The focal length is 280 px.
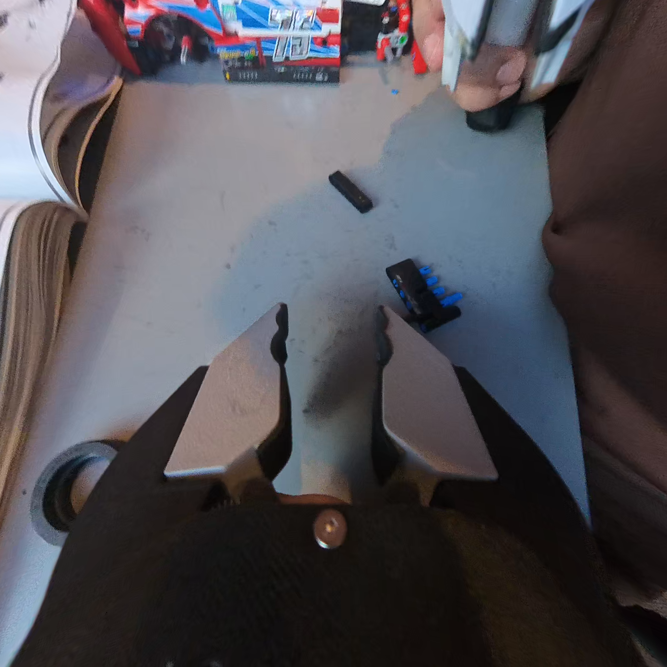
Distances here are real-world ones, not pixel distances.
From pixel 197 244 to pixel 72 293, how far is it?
0.260 feet

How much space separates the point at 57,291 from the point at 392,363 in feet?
0.653

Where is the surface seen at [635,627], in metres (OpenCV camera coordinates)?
(0.250, 0.244, 0.231)

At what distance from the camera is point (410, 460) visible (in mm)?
66

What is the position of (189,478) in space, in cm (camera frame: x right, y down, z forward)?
(-3.2, 3.2, 6.2)

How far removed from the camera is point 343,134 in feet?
0.719

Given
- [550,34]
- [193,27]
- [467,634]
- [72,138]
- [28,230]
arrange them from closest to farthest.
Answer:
[467,634] < [550,34] < [28,230] < [72,138] < [193,27]

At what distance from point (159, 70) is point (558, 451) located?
0.405m

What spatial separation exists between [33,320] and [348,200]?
0.199 m

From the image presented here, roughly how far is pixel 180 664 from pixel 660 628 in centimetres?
43.9

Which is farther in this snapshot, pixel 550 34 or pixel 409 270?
pixel 409 270

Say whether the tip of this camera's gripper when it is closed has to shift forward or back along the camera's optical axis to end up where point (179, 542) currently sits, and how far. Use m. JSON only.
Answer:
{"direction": "back", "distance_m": 0.104}

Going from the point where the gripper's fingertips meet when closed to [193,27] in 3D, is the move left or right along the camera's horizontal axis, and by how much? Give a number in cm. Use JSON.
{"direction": "left", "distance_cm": 11.3}

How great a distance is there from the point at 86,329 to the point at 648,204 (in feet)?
1.000

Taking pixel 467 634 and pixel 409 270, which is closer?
pixel 467 634

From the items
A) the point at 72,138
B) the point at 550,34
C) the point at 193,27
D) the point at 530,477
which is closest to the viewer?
the point at 530,477

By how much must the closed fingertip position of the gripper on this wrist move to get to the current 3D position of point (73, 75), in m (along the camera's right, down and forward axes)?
(-0.218, -0.201, 0.082)

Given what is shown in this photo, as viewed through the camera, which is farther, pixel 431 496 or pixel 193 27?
pixel 193 27

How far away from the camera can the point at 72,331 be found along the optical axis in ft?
0.536

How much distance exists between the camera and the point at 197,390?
0.083 metres

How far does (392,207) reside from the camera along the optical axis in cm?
19.7

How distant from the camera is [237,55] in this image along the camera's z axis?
223 mm

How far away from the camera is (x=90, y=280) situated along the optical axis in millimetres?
175

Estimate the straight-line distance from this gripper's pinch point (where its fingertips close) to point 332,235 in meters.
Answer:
0.062

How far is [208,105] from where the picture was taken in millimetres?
228

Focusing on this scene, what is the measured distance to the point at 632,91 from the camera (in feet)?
0.479

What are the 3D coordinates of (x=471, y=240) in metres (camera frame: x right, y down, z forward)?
(0.093, -0.062, 0.188)
